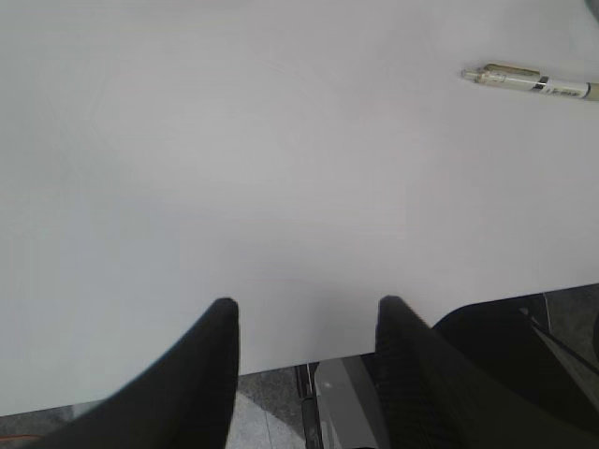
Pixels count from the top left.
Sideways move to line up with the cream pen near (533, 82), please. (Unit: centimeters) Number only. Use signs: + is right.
+16.9
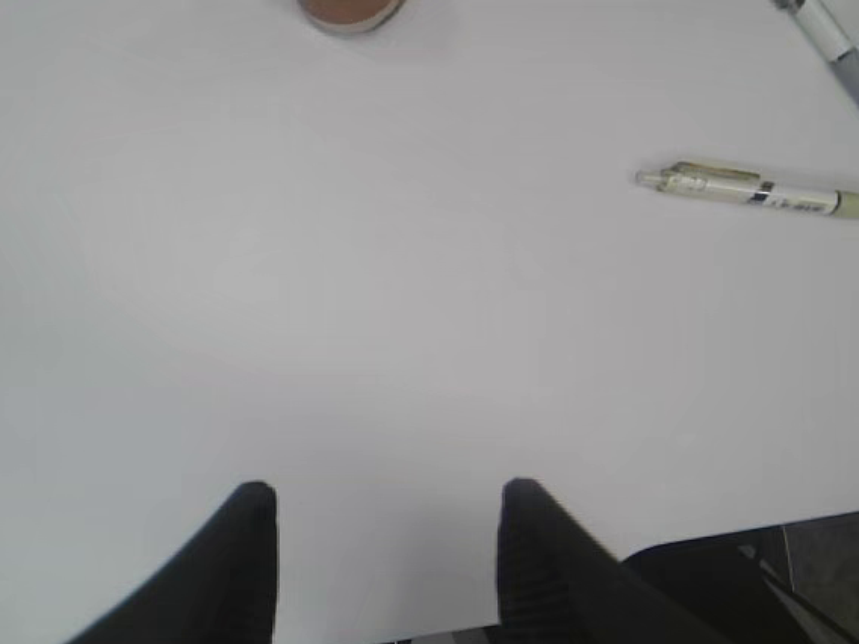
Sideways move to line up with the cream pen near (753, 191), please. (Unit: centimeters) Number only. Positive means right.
+17.4
